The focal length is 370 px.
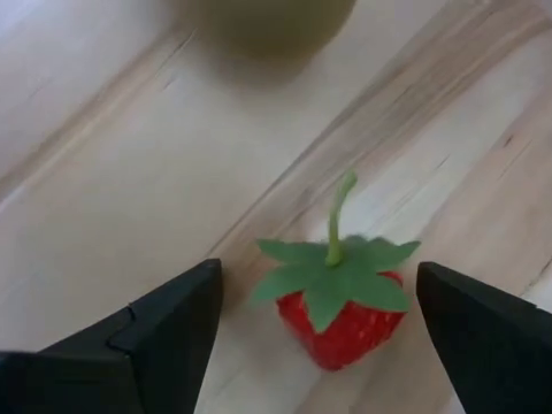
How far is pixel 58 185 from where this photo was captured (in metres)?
0.102

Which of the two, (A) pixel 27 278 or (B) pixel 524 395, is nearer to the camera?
(B) pixel 524 395

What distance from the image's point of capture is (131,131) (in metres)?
0.104

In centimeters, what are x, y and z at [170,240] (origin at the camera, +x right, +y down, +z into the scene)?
(-2.9, 0.9, 10.4)

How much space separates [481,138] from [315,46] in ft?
0.195

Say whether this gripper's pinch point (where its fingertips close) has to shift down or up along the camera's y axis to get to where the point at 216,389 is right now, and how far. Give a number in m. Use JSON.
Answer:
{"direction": "down", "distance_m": 0.031}

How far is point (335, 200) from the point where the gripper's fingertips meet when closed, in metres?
0.022

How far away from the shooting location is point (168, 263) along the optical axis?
104mm

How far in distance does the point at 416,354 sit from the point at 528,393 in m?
0.049

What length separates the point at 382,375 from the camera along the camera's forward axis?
4.29 inches

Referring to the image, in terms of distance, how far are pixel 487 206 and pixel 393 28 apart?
0.063 metres

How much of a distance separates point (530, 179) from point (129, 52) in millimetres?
128

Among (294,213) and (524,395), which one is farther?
(294,213)

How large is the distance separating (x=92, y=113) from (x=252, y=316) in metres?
0.072

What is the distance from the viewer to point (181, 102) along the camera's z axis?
0.349 ft

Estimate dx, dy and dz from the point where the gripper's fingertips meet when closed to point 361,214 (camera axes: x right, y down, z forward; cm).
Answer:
(1.2, -1.8, 0.2)

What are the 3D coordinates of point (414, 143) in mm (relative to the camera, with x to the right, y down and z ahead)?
(43, -20, 113)

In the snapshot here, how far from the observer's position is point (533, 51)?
4.68 inches

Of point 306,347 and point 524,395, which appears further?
point 306,347

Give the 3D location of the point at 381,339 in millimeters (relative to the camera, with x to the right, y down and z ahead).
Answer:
(27, 33, 92)

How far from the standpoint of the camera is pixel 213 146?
107 millimetres

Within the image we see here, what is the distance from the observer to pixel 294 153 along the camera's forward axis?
10.9 cm

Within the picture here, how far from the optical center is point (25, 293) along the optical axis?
3.90 inches

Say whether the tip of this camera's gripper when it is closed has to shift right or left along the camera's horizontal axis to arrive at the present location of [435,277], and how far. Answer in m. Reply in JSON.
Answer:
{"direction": "right", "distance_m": 0.028}
